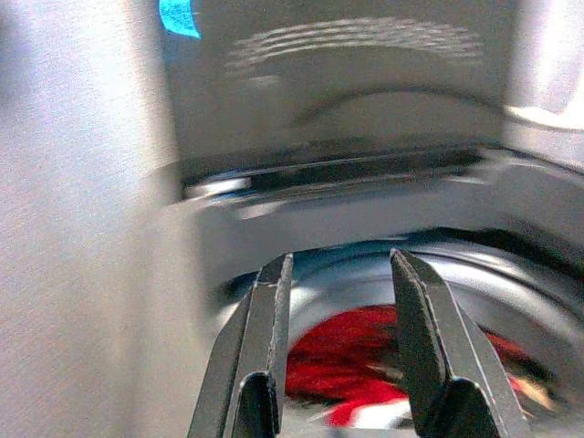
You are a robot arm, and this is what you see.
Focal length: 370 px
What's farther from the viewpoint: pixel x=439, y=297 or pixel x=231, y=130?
pixel x=231, y=130
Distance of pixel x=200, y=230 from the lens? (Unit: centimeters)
34.4
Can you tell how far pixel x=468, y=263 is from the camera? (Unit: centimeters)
49.3
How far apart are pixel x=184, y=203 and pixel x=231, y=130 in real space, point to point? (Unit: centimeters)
8.5
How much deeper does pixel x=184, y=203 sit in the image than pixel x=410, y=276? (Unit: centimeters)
26.6
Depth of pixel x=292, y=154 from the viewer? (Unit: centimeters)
41.0
